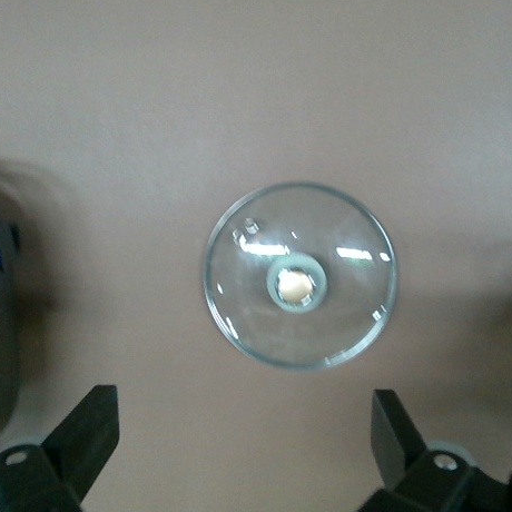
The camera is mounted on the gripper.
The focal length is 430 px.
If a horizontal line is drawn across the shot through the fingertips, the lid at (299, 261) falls above it.
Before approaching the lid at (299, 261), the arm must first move 1.6 in to the right and 0.8 in up.
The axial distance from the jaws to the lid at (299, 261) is 13.5 in.
